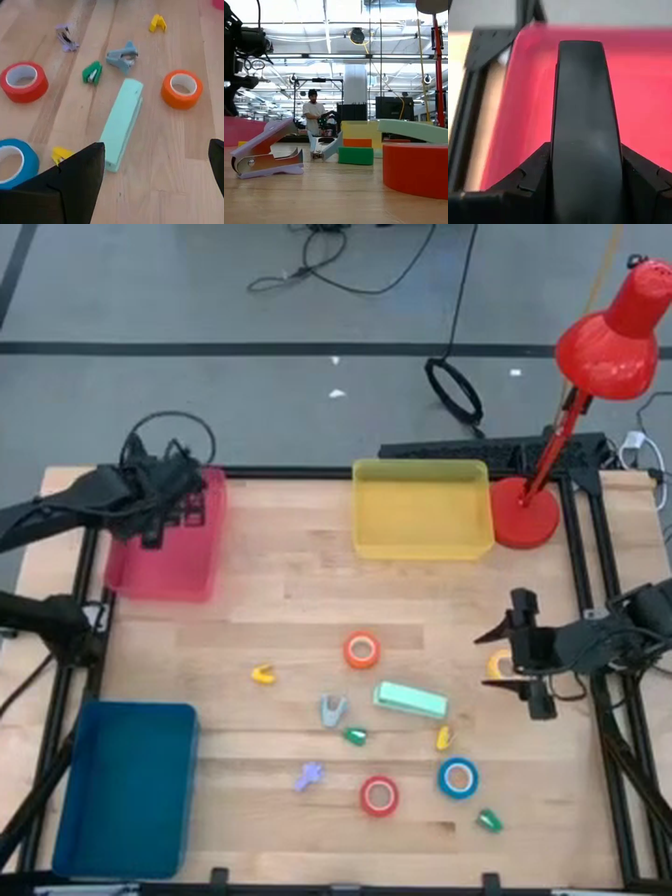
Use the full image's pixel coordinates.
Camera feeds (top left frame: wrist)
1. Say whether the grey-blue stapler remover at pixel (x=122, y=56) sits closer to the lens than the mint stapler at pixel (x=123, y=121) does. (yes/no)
no
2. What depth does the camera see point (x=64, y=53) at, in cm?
36.8 centimetres
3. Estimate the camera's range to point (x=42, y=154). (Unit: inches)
10.6 inches
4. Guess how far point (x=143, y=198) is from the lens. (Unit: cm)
23.8 centimetres
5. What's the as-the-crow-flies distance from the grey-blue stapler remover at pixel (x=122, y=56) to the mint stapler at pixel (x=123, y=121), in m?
0.148 metres
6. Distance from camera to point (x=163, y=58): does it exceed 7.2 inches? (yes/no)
yes
